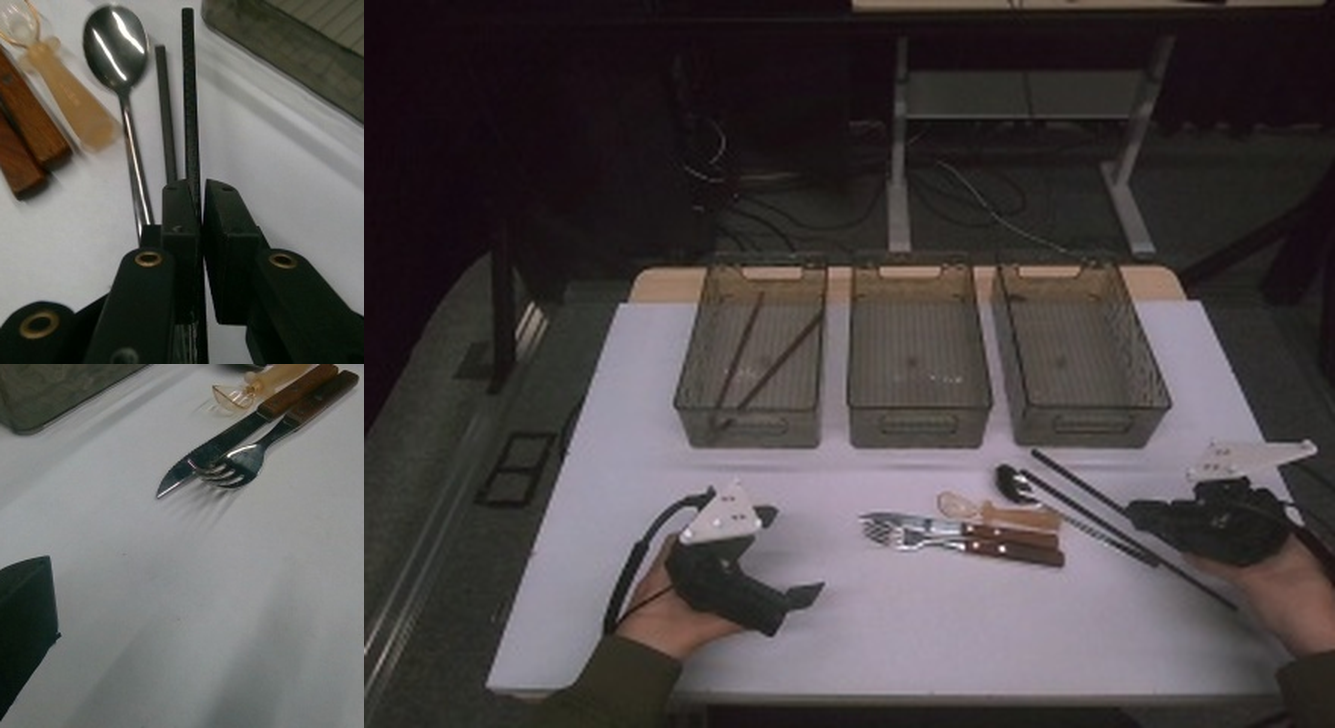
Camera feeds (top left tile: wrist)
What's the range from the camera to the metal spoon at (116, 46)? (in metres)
Its depth is about 0.176 metres.
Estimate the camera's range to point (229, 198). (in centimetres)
About 8.9 centimetres from the camera.
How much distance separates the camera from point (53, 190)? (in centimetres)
I'd say 15.1 centimetres.
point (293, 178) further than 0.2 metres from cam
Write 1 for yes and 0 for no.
0
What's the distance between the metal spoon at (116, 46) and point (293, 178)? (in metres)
Just about 0.115 metres.
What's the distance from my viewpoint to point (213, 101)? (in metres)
The camera is 0.174 metres from point (213, 101).
